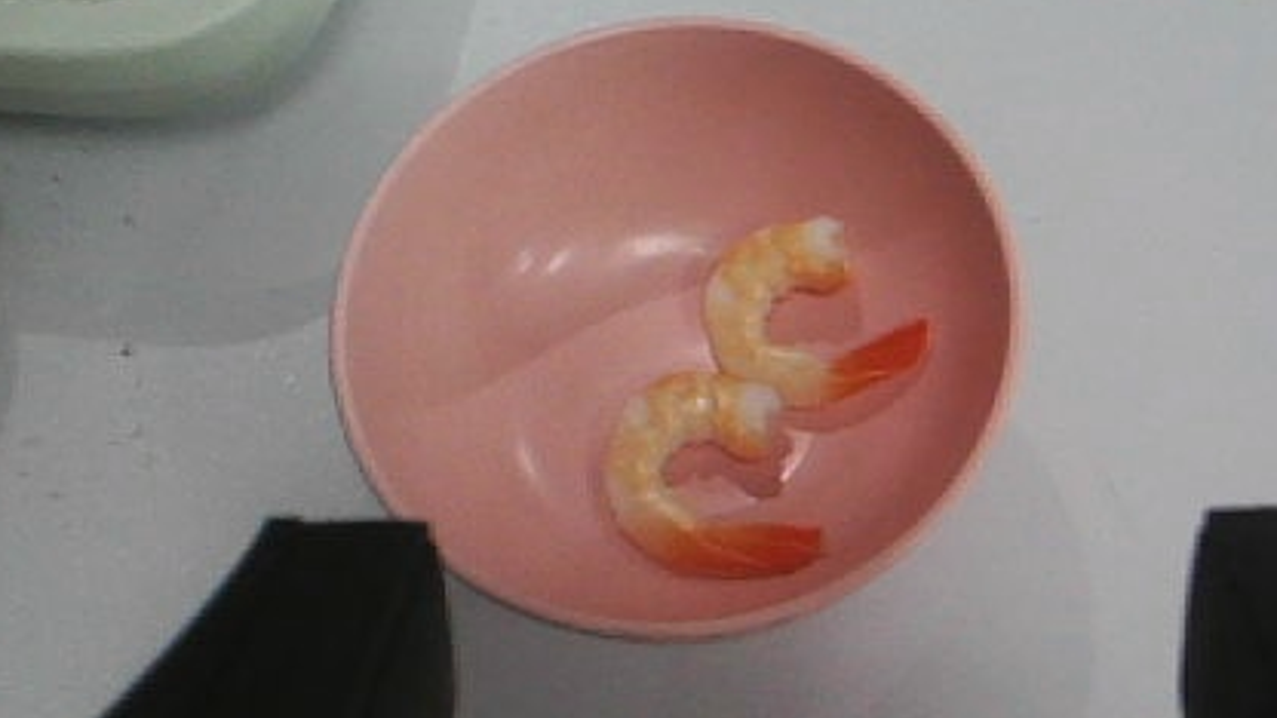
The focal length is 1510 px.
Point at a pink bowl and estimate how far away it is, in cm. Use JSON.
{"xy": [532, 253], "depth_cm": 33.9}
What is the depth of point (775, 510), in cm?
32.4
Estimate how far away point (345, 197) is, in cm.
37.7
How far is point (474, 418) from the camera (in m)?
0.32
